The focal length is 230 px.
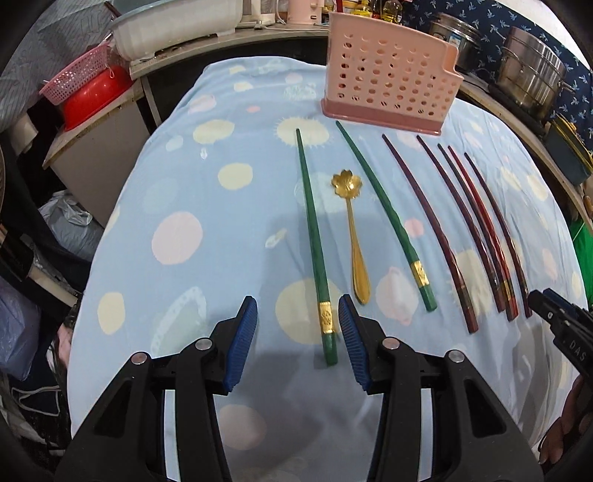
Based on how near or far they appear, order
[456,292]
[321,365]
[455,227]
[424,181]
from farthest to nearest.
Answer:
[424,181] > [455,227] > [456,292] > [321,365]

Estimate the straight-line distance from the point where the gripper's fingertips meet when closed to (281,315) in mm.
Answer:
18

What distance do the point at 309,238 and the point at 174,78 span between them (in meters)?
0.609

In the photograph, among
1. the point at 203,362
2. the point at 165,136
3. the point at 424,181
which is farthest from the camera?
the point at 165,136

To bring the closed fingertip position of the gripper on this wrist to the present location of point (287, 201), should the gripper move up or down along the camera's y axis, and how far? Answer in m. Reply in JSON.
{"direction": "up", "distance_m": 0.067}

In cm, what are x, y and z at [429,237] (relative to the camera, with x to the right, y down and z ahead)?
(11.5, -0.3, 17.5)

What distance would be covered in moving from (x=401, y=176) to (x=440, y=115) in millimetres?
150

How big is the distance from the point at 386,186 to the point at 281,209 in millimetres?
104

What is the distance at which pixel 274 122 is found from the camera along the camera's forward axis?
25.2 cm

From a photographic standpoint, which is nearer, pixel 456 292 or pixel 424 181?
pixel 456 292

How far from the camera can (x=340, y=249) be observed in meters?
0.167

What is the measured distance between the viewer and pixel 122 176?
1.747ft

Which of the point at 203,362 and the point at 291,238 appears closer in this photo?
the point at 203,362

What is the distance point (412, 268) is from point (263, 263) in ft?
0.369

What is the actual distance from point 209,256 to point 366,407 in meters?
0.148

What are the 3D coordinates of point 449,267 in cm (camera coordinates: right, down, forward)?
(12.8, 2.2, 16.0)

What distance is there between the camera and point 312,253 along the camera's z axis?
0.164 metres

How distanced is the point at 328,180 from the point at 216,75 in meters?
0.338

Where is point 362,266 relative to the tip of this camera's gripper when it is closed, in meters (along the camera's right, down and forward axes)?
(0.047, -0.016, 0.029)

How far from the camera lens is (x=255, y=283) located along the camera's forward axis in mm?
150

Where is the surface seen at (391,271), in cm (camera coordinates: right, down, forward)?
(7.0, 2.3, 15.9)

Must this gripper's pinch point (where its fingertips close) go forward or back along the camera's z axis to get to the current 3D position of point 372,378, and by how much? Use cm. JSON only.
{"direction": "back", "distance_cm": 6.7}

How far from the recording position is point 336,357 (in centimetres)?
12.5

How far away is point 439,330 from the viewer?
133 millimetres

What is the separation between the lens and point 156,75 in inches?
15.14

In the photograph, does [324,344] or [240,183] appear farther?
[240,183]

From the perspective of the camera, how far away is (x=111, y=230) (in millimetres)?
166
